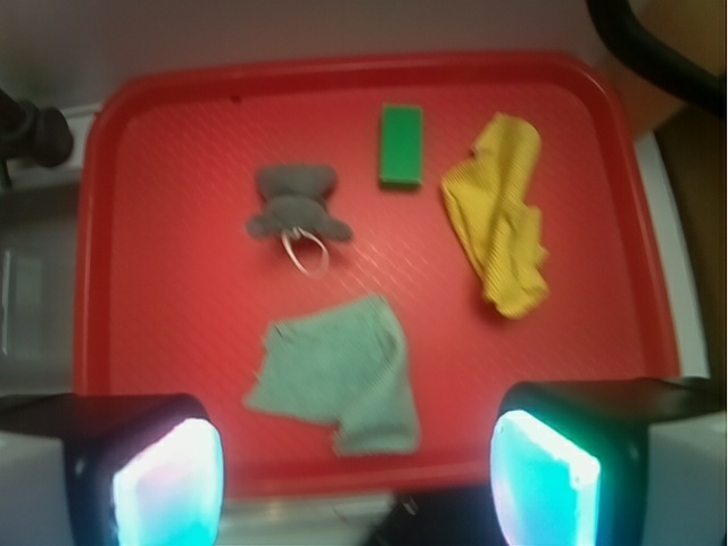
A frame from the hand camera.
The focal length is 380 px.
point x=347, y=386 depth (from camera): 24.6 centimeters
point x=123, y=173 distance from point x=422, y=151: 23.2 centimeters
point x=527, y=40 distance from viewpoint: 27.6 centimeters
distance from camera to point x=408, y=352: 25.6 centimeters
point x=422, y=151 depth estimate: 28.0 centimeters
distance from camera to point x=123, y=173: 28.4 centimeters
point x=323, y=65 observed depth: 28.0 centimeters
